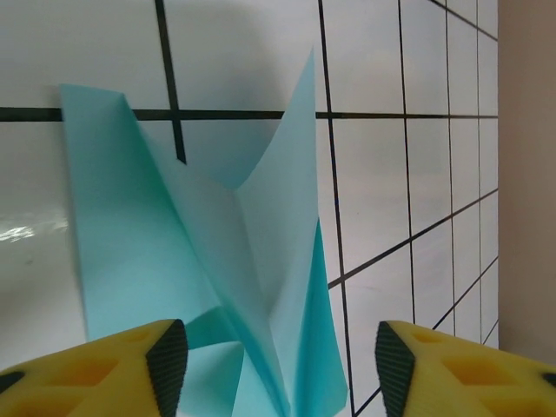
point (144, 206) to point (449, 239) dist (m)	0.321
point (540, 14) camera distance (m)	0.483
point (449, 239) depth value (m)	0.351
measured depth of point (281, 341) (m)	0.179
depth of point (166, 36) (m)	0.128
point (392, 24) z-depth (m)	0.249
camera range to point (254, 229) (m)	0.162
